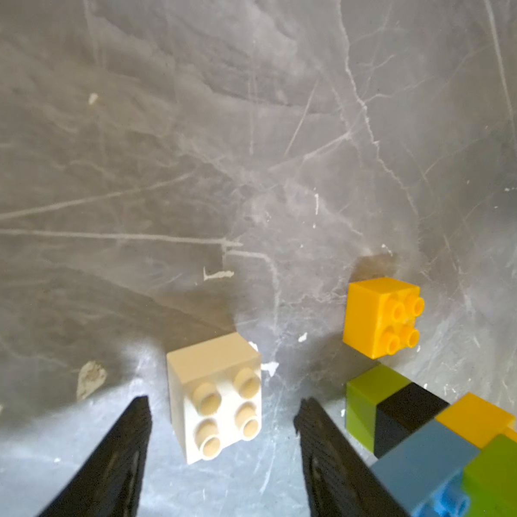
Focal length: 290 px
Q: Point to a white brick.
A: <216, 397>
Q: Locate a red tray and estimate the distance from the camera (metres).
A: Not visible.
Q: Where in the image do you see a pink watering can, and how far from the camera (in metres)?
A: Pink watering can not found.
